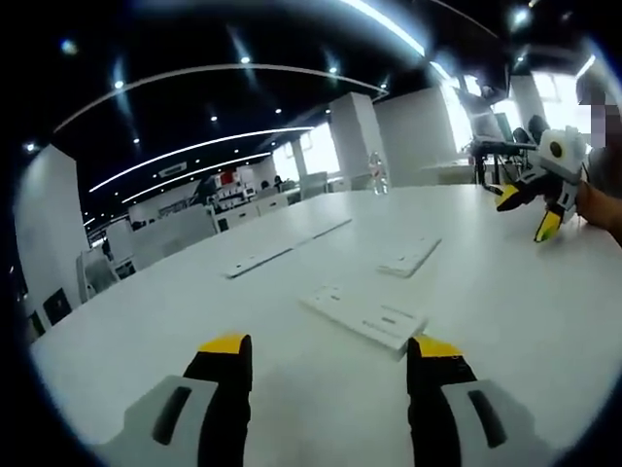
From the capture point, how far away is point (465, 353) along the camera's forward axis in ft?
0.312

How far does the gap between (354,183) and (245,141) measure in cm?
385.8

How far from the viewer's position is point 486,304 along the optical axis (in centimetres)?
12.6

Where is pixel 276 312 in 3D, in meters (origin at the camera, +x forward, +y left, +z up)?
(0.196, 0.050, -0.073)

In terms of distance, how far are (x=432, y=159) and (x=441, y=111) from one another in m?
1.181

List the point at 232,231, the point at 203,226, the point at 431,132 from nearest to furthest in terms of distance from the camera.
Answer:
the point at 232,231
the point at 203,226
the point at 431,132

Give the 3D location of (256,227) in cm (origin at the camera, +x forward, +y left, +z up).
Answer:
(71.2, 25.0, 4.9)

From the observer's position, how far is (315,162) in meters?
5.809

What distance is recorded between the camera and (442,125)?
346.5cm

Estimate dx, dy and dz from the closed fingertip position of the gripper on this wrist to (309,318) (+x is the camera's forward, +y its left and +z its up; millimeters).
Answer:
(53, 12, -20)

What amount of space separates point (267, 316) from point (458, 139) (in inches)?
190.67

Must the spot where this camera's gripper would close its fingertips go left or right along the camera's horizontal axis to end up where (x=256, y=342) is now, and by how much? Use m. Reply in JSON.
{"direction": "left", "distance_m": 0.058}

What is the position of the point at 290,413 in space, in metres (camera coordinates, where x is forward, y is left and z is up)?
(0.088, 0.021, -0.102)

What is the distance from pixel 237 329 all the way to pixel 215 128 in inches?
188.03

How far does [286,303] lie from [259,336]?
0.052 metres

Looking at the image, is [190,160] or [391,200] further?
[190,160]

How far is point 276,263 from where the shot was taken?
0.328 meters

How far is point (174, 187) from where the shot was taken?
489.3cm

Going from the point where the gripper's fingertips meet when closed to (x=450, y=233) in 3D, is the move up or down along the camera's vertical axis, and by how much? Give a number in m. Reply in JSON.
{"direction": "up", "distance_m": 0.062}

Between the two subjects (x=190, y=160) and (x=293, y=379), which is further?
(x=190, y=160)

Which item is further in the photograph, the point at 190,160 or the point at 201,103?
the point at 190,160

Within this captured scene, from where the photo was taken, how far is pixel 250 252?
1.393 feet

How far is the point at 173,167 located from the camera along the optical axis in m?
4.188

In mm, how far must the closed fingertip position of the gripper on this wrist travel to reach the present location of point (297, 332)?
52

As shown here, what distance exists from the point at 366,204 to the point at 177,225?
88.5 centimetres

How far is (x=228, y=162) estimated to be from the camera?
5.558 meters

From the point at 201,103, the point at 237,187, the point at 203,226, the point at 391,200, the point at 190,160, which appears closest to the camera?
the point at 391,200
